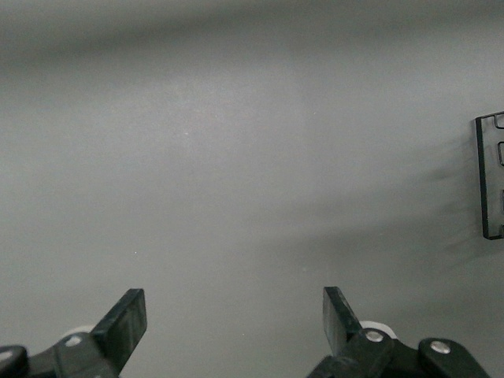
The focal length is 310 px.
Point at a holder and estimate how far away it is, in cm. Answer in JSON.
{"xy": [490, 177], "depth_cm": 55.1}
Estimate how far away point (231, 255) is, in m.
0.59
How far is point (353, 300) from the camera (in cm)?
59.4
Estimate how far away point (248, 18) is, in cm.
52.1
